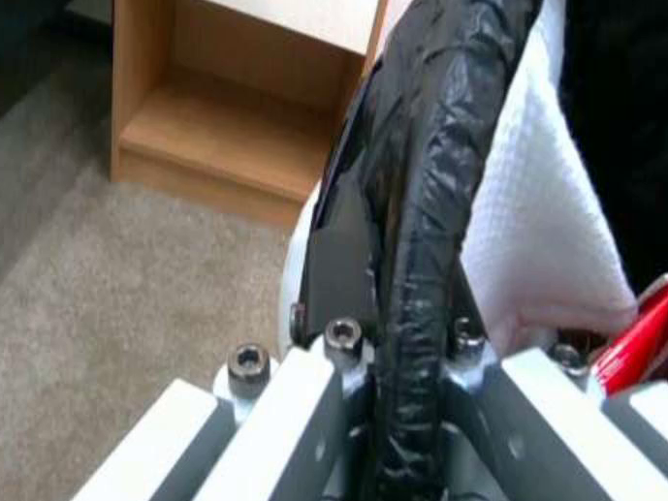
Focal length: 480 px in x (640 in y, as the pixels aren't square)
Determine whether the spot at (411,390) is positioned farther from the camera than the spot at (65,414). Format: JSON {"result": false}
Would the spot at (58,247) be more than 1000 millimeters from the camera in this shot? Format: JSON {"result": false}
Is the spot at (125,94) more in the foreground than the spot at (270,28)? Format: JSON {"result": true}
